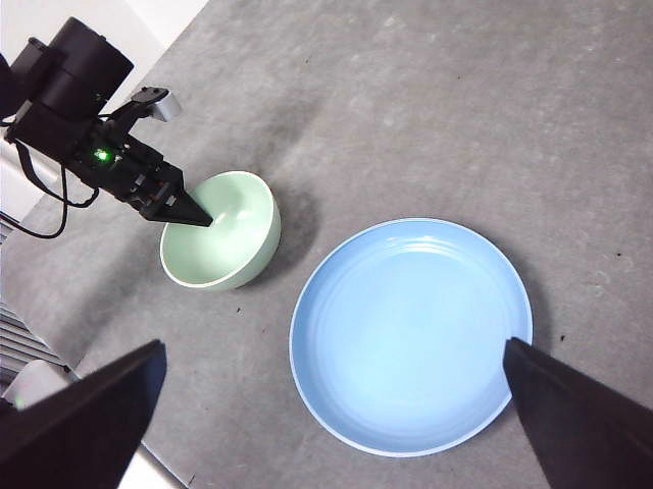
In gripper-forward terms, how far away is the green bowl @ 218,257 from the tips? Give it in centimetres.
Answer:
Around 36.1cm forward.
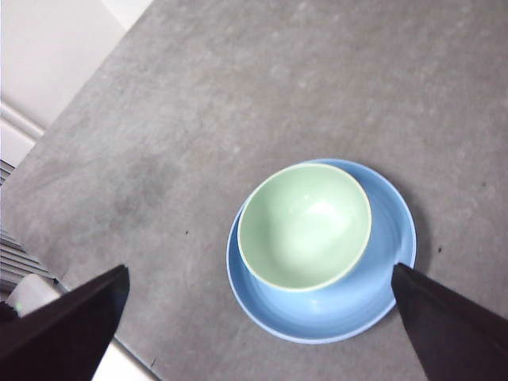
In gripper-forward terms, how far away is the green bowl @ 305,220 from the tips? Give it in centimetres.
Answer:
Around 26.3cm forward.
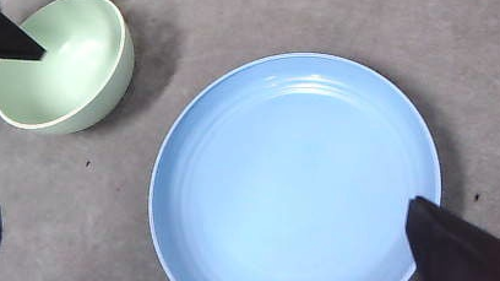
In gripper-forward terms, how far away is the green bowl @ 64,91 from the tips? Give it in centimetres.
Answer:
Around 37.7cm forward.
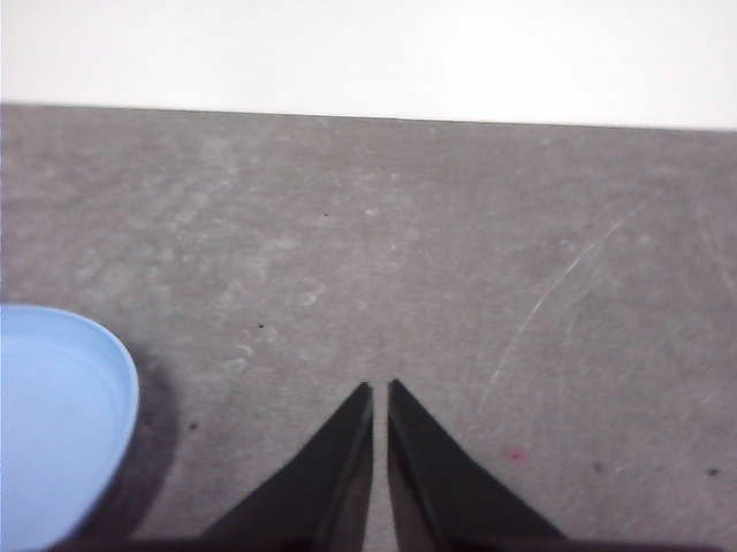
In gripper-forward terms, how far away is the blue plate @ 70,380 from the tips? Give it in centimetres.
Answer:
Around 13.8cm forward.
